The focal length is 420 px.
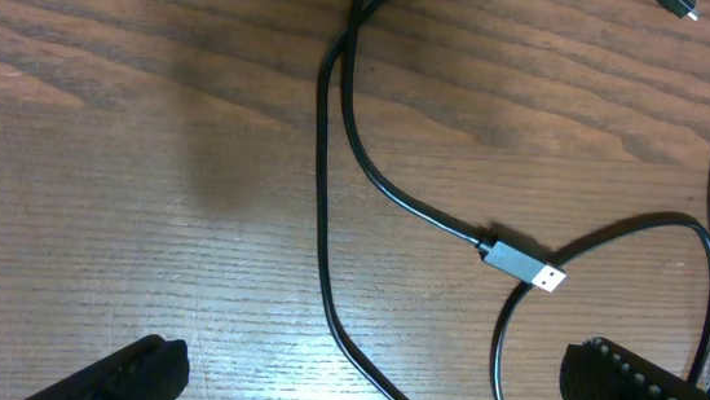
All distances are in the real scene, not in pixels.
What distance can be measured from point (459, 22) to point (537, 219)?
0.323 ft

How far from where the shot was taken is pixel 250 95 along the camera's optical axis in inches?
6.89

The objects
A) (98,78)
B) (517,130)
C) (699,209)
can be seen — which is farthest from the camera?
(699,209)

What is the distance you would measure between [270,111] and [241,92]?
14 mm

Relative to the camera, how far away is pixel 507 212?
0.197 metres

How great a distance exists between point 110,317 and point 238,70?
4.52 inches

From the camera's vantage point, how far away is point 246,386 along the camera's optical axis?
0.189 m

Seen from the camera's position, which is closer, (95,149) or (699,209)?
(95,149)

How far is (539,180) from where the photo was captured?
0.649 feet

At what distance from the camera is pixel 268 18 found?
0.173 m

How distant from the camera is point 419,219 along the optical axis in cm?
19.1

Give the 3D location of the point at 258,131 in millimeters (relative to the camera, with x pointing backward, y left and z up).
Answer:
(-177, 40, 28)

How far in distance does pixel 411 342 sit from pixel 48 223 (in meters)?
0.161

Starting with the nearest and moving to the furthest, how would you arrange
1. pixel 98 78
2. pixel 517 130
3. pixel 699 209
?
pixel 98 78 < pixel 517 130 < pixel 699 209

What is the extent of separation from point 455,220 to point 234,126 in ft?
0.347

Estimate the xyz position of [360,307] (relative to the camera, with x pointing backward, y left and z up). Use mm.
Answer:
(-192, -3, -49)

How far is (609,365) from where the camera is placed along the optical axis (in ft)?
0.261

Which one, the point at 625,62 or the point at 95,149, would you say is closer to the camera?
the point at 95,149

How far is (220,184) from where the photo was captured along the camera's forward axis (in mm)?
177

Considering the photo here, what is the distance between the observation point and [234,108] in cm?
17.5

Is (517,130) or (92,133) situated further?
(517,130)

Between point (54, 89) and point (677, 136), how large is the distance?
28.2 cm

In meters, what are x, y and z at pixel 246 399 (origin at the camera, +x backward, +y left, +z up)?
(-0.189, 0.049, -0.090)
